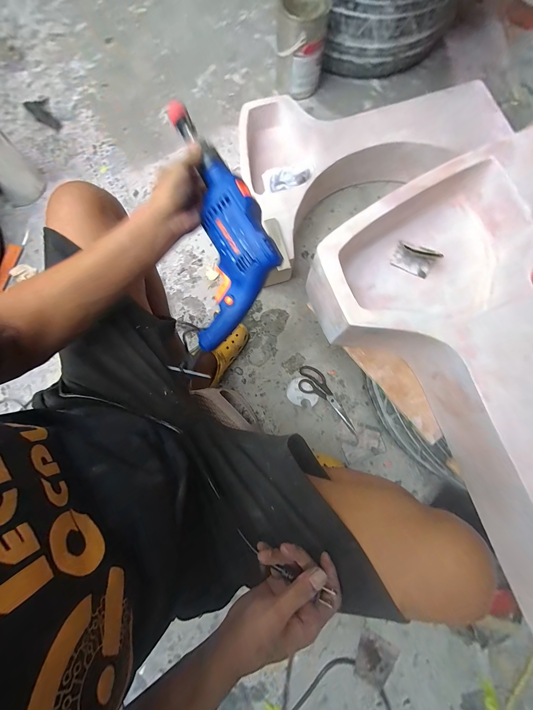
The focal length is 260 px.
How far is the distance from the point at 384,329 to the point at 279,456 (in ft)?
0.822

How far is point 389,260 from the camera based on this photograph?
489 mm

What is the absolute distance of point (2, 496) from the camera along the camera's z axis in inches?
7.44

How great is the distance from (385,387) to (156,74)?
1419 millimetres

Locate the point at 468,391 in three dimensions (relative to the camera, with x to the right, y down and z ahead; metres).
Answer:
(0.305, 0.055, 0.389)

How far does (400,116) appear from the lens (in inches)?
31.41

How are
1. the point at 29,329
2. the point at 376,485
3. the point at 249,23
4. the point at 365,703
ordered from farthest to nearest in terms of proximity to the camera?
1. the point at 249,23
2. the point at 365,703
3. the point at 376,485
4. the point at 29,329

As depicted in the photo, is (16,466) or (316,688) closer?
(16,466)

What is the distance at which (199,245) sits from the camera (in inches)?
33.76

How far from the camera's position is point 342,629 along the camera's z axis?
650 millimetres

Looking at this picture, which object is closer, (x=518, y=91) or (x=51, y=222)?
(x=51, y=222)

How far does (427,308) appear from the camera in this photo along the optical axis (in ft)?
1.515

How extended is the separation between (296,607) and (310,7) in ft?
5.012

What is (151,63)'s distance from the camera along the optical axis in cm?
101.6

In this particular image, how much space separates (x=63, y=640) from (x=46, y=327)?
29.4 centimetres

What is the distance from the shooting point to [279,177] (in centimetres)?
75.3

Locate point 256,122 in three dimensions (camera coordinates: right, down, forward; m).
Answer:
(-0.032, -0.770, 0.852)

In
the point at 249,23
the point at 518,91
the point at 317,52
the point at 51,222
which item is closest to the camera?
the point at 51,222

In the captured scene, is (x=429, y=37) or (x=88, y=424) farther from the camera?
(x=429, y=37)

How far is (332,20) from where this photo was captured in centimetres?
83.9

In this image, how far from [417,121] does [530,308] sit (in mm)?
781

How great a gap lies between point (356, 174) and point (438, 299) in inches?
25.35

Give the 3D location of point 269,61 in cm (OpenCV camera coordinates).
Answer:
(1.2, -114.0, 100.0)
